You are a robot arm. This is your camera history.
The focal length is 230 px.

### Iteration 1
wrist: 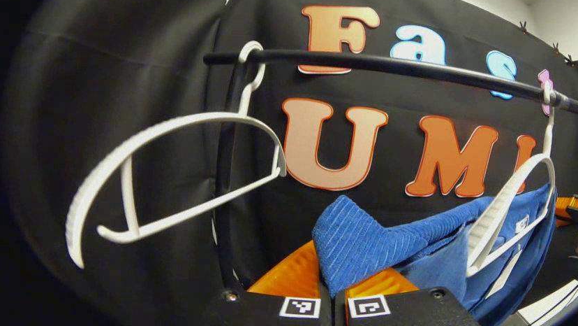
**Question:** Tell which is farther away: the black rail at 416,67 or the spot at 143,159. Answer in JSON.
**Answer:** {"estimate": "spot at 143,159"}

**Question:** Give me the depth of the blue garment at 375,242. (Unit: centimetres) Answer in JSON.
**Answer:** {"estimate_cm": 11.2}

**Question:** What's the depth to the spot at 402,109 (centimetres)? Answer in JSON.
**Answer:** {"estimate_cm": 59.6}


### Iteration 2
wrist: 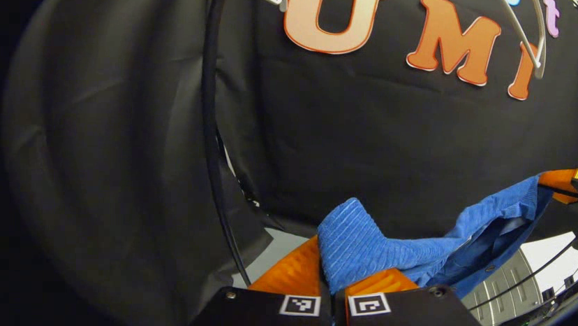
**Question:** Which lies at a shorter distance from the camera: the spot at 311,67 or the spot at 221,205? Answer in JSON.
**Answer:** {"estimate": "spot at 221,205"}

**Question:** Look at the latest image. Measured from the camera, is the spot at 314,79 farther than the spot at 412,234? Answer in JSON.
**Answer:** {"estimate": false}

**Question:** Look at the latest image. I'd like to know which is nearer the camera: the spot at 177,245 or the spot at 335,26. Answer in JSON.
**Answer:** {"estimate": "spot at 335,26"}

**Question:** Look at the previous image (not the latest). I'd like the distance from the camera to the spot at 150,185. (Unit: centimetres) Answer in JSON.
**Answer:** {"estimate_cm": 50.2}

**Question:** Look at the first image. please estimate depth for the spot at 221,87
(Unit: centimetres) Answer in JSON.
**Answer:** {"estimate_cm": 66.4}

